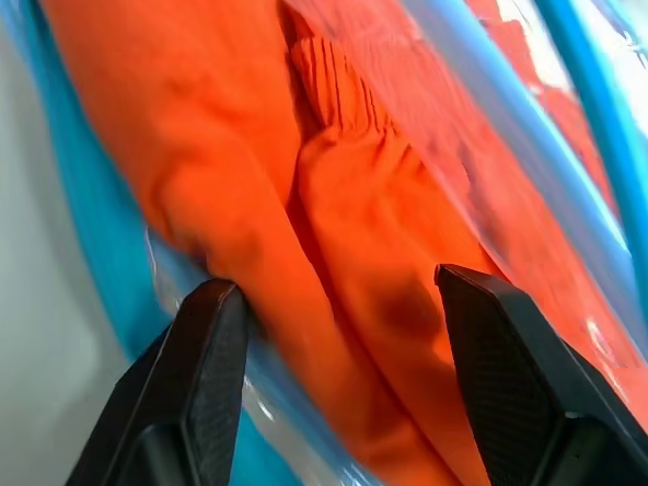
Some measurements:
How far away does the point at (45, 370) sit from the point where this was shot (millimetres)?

91mm

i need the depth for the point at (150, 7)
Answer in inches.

3.6in

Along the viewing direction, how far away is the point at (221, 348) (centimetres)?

7.4cm

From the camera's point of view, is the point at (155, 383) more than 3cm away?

yep

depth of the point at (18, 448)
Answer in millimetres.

84mm

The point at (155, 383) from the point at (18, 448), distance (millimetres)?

46mm

